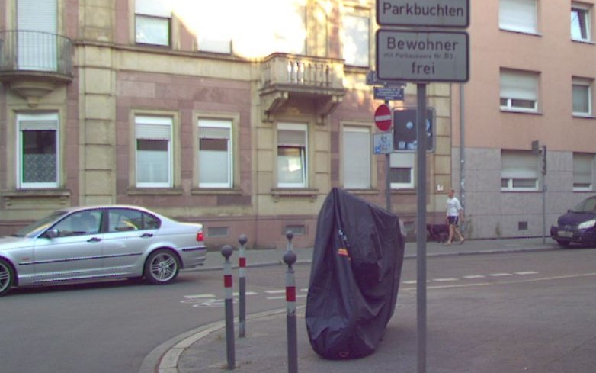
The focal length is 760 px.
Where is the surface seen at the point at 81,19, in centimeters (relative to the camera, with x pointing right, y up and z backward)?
(-524, 397, -1918)

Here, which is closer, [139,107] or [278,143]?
[139,107]

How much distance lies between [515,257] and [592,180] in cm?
902

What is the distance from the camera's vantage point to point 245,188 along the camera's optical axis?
21.2 m

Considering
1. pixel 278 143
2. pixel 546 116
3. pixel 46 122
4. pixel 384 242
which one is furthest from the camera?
pixel 546 116

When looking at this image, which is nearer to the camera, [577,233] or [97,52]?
[97,52]

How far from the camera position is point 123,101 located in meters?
19.7

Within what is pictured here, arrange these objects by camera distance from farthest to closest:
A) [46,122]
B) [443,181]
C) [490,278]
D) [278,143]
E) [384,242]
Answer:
[443,181], [278,143], [46,122], [490,278], [384,242]

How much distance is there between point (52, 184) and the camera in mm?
19166

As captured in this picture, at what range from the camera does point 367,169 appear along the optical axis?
2313 cm

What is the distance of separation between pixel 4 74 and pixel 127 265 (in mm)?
7304

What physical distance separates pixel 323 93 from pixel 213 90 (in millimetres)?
2983

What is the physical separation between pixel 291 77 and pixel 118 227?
8.51 meters

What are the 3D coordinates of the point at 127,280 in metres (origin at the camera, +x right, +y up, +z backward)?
(-2.87, -1.55, -13.25)

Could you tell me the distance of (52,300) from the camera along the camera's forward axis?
1188cm

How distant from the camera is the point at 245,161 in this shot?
21.1 m

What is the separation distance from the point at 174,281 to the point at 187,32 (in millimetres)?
7931

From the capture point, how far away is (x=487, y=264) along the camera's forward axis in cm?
1775

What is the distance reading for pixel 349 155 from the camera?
22.9m

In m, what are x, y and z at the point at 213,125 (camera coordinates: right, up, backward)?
(-2.26, 1.59, -20.86)

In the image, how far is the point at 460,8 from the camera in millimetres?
4567

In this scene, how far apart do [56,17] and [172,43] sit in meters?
2.88

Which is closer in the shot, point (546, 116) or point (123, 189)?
point (123, 189)
